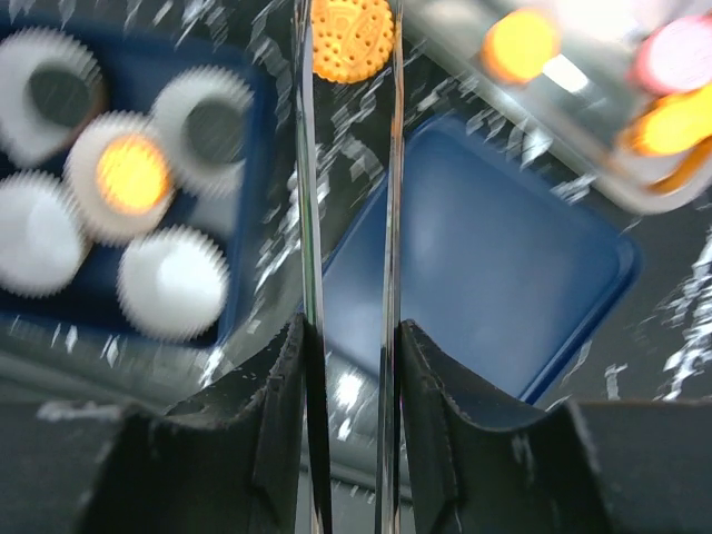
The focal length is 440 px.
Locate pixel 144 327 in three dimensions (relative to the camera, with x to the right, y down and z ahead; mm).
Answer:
(-149, 39, 299)

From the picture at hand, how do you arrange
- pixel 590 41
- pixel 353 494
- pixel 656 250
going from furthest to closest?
1. pixel 353 494
2. pixel 656 250
3. pixel 590 41

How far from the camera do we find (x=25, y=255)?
1.021ft

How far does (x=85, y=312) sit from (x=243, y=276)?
12.2cm

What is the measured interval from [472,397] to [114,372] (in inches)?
14.40

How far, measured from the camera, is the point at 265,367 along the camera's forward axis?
0.100m

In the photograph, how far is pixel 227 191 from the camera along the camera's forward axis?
0.284m

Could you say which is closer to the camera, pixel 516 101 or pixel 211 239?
pixel 516 101

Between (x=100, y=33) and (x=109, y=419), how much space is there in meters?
0.316

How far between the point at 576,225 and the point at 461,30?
154 millimetres

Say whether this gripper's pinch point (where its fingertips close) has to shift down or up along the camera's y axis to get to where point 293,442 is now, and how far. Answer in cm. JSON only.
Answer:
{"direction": "down", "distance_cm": 2.4}

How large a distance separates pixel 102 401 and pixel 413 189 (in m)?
0.302

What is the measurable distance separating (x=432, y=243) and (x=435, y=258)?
12 millimetres

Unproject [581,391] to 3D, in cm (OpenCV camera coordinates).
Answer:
(16.8, 9.1, 32.9)

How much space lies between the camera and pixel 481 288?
317 millimetres

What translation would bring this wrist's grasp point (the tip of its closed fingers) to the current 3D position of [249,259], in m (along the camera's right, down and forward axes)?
(-0.077, -0.028, 0.162)

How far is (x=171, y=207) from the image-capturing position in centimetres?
31.0

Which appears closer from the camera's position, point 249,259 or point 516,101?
point 516,101

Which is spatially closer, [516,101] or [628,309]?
[516,101]

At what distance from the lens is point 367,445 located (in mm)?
345

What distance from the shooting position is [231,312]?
28.1 cm

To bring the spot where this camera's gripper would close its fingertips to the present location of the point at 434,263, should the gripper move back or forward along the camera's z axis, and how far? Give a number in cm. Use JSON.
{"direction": "forward", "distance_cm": 16.6}

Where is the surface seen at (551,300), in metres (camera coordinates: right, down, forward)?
(0.139, 0.021, 0.316)

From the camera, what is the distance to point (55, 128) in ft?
0.971

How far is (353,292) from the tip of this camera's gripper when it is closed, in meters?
0.172

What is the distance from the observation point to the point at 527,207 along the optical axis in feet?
0.999

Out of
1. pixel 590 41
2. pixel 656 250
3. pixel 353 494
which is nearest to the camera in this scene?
pixel 590 41
